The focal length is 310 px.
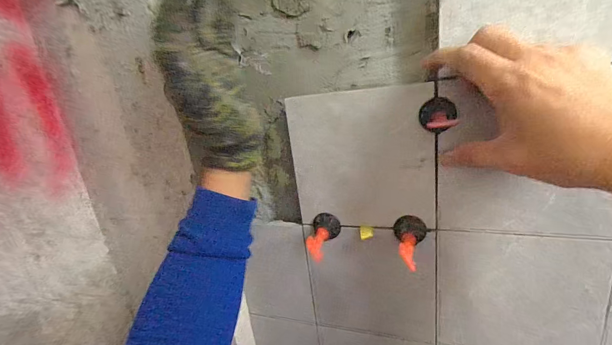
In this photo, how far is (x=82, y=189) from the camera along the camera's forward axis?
0.423 metres

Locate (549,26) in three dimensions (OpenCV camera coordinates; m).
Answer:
(0.188, -0.112, 0.231)

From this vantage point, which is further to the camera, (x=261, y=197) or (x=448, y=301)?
(x=261, y=197)

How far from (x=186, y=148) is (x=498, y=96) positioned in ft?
0.962

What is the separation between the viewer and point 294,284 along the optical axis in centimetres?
41.5

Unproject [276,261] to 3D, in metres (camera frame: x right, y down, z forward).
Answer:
(-0.039, 0.116, 0.408)

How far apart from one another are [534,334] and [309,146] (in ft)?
1.012

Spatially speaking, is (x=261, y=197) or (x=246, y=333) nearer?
(x=261, y=197)

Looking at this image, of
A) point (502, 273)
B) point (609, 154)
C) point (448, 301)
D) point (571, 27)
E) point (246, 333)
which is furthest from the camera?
point (246, 333)

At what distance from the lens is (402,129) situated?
0.295 m

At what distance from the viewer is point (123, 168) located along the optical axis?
0.382m

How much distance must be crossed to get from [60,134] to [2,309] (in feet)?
0.663

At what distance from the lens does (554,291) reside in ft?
0.968

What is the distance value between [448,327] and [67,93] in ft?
1.737

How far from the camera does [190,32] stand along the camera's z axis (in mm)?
275

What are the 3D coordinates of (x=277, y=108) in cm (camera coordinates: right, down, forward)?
(-3.2, -7.4, 35.4)

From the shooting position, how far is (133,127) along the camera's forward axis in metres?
0.349

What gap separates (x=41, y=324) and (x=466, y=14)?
0.561 meters

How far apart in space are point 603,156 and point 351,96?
0.194 metres

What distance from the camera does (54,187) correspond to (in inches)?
15.56

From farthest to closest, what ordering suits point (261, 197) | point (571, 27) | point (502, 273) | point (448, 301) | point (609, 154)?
point (261, 197), point (448, 301), point (502, 273), point (571, 27), point (609, 154)

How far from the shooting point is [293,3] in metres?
0.305
